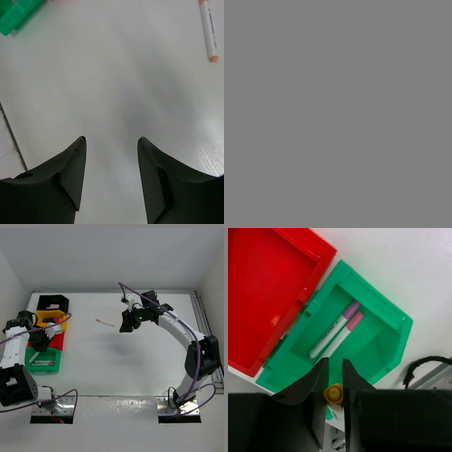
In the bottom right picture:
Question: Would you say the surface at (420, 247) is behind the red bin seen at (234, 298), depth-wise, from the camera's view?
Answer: No

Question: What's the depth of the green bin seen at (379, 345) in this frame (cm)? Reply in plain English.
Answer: The camera sees the green bin seen at (379, 345) at a depth of 25.3 cm.

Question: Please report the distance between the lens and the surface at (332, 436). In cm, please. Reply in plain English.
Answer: From the viewpoint of this photo, the surface at (332, 436) is 45.3 cm away.

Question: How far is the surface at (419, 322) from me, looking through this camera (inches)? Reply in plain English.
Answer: Seen from the camera, the surface at (419, 322) lies at a depth of 10.4 in.

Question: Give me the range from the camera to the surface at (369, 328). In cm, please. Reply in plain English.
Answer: The distance between the lens and the surface at (369, 328) is 27.2 cm.

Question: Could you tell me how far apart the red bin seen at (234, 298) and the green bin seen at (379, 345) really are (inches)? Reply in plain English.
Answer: The actual distance between the red bin seen at (234, 298) and the green bin seen at (379, 345) is close to 8.5 in.

